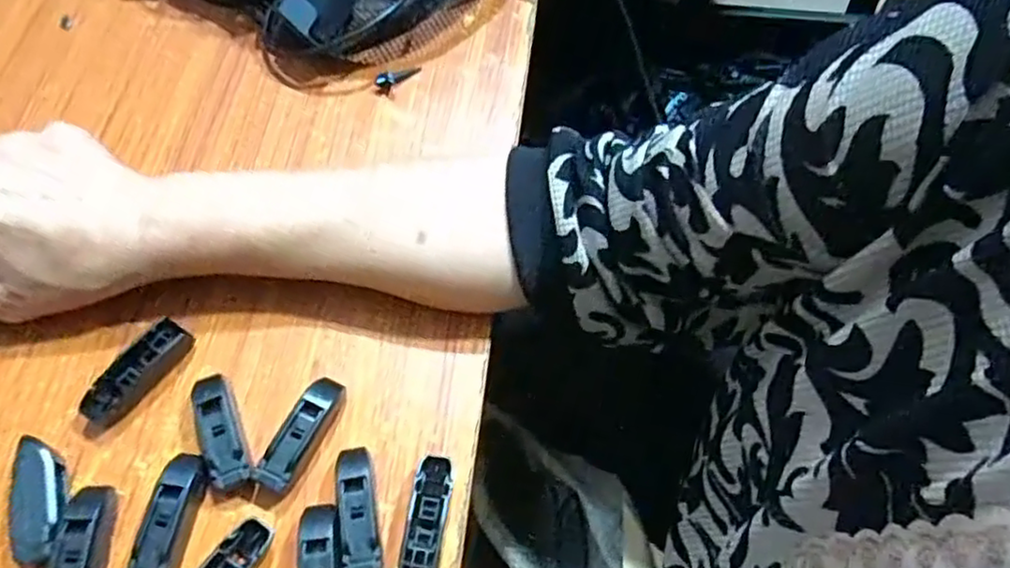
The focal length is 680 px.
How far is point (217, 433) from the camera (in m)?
0.306
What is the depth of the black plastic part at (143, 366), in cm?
32.6
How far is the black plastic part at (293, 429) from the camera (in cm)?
31.7
